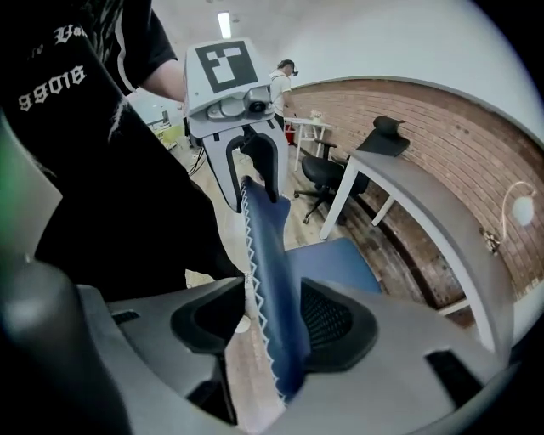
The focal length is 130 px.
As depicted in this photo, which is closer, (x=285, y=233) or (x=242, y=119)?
(x=242, y=119)

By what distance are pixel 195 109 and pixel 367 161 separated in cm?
63.4

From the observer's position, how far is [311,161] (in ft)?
3.60

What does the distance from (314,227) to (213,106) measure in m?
1.15

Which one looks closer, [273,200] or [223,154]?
[223,154]

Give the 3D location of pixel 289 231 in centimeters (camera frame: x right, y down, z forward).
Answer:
(15.4, 13.7, 109.6)

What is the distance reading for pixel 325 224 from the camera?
948mm

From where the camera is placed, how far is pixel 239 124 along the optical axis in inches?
4.90

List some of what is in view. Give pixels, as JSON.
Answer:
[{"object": "backrest", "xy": [276, 279]}]

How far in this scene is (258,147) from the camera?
169 millimetres

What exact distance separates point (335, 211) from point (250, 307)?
2.719 feet

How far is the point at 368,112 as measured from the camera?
3.042 ft

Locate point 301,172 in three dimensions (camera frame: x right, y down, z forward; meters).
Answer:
(0.454, -0.660, 1.879)

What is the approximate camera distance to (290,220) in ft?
3.90

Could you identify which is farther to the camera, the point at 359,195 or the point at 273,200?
the point at 359,195

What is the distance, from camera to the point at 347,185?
671 millimetres

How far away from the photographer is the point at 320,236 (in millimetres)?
1044

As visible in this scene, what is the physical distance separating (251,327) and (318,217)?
1.07 metres
